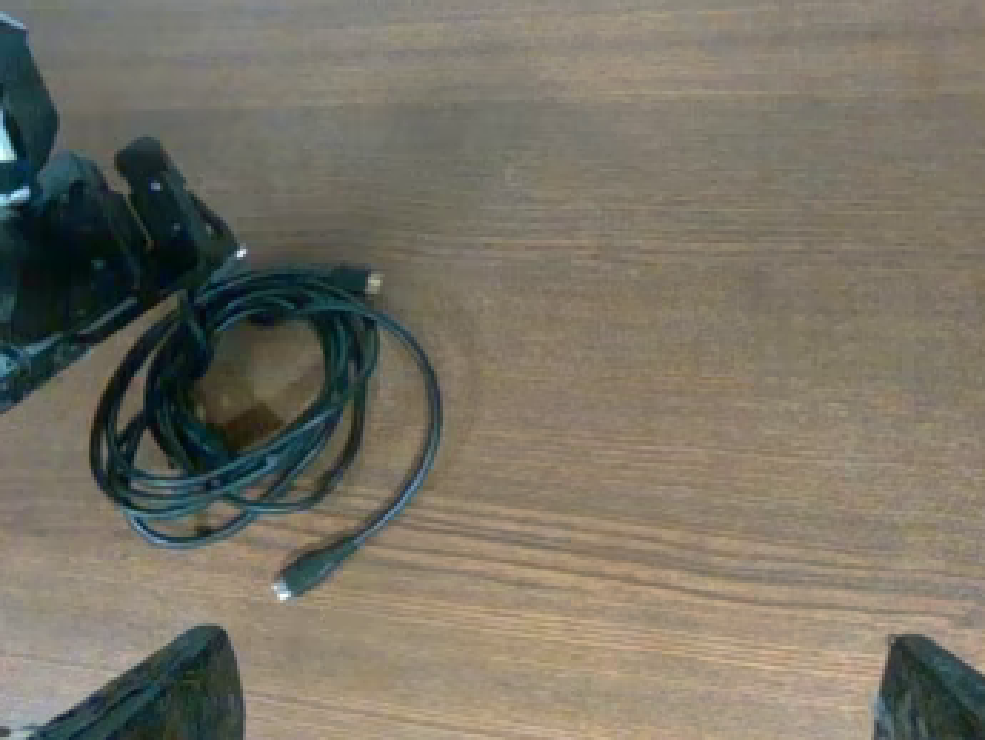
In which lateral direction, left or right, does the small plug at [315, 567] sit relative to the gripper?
left

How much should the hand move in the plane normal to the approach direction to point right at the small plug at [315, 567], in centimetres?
left by 12.5; down by 22.3

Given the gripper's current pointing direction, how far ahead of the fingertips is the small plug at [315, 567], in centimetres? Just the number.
30.0

